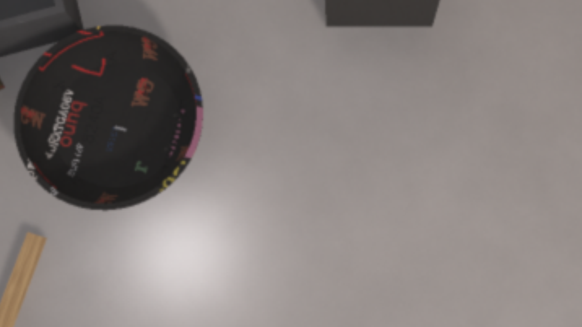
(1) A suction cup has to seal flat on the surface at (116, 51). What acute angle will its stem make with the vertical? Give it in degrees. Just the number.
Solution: 54
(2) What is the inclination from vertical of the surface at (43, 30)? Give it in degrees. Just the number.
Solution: 0
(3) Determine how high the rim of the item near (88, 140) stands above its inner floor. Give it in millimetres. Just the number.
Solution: 21
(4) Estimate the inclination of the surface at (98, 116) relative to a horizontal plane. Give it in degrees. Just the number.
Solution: 0
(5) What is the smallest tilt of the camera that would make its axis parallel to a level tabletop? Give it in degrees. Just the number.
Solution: 80
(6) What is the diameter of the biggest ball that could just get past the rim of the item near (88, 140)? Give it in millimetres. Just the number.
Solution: 92
